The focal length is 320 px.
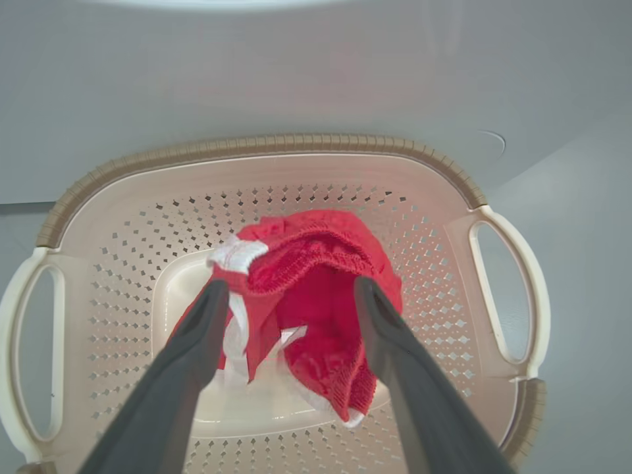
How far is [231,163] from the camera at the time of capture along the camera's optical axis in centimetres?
20.1

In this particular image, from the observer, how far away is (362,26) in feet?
0.492

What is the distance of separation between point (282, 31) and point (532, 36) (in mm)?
130

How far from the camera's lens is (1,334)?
0.124 metres

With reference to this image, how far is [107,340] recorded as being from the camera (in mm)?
192

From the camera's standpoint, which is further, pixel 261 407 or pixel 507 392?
pixel 261 407

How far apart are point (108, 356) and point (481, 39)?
0.921 ft

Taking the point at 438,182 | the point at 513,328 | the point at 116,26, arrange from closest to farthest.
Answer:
the point at 116,26
the point at 438,182
the point at 513,328

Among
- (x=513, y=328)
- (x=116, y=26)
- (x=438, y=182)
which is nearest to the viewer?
(x=116, y=26)

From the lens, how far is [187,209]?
0.729 ft

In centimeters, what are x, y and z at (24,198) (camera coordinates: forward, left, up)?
(24.4, 24.4, 3.3)

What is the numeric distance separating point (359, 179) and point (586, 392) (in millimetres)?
399

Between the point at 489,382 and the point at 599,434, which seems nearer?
the point at 489,382

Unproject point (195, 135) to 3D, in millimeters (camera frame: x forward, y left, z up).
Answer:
(203, 77, 65)

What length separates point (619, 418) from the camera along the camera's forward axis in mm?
385

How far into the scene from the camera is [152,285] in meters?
0.234

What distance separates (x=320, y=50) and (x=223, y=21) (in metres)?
0.048

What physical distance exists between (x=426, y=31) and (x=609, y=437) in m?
0.496

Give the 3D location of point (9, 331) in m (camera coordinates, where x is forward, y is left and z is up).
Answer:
(0.127, 0.137, -0.042)

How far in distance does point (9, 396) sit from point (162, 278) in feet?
0.420

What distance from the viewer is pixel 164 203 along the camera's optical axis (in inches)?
8.29

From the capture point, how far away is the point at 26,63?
0.134 meters

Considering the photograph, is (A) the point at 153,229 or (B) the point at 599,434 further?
(B) the point at 599,434
